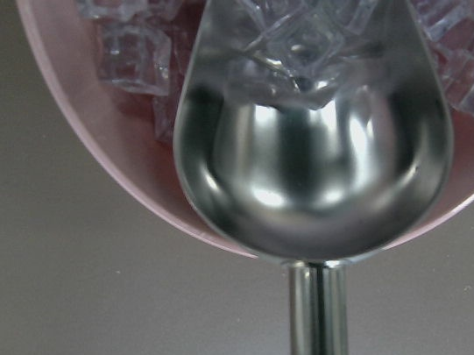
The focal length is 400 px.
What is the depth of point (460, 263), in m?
0.297
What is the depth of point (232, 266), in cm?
26.4
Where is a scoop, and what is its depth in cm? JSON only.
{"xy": [314, 184], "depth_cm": 16.7}
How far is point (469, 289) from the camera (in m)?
0.306
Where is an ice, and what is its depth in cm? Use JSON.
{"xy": [135, 52], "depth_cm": 16.8}
